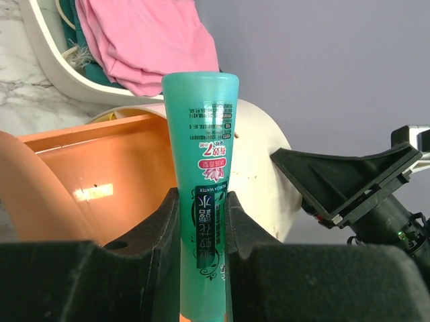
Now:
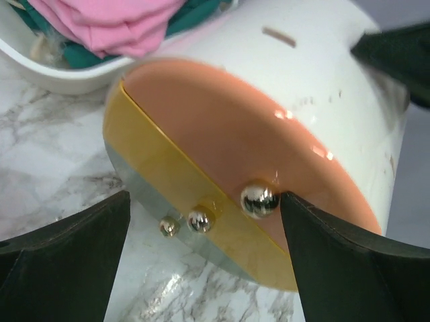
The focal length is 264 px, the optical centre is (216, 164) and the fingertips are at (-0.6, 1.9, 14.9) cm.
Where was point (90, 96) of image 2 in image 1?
[81, 104]
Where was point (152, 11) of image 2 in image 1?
[162, 73]
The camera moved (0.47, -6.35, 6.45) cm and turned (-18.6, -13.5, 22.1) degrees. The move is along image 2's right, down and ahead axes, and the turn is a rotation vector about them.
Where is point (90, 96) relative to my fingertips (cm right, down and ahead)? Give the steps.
In image 1: (81, 104)
Lens distortion: small
With the camera's turn undone = (81, 104) rotated by (18.6, 13.5, -22.1) degrees = (114, 64)
Disparity in y = 64 − 96 = -32 px
Pixels from centre = 64 − 164 = -100 px
Depth = (focal length × move down − pixels from centre × move ahead) ÷ disparity = (264 × (-6.35) − (-100) × 6.45) ÷ (-32) = (-1676.4 − (-645)) ÷ (-32) = -1031.4 ÷ (-32) = 32.2 cm
Right of the camera ≈ -15.6 cm
Down from the camera ≈ -8.4 cm
From the fingertips = (right, down, depth) − fingertips = (-15.6, -8.4, 32.2) − (-0.6, 1.9, 14.9) = (-15.0, -10.3, 17.3) cm
Would the fingertips close on that exact spot? no
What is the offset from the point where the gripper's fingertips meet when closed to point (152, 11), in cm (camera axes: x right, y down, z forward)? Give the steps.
In image 1: (162, 73)
Lens distortion: small, but the point shifts too little to triangulate reliably
Depth by eye ≈ 27.8 cm
Right of the camera ≈ -6.8 cm
Down from the camera ≈ -16.4 cm
From the fingertips = (right, down, depth) − fingertips = (-6.8, -16.4, 27.8) − (-0.6, 1.9, 14.9) = (-6.2, -18.3, 12.9) cm
Would the fingertips close on that exact spot? no
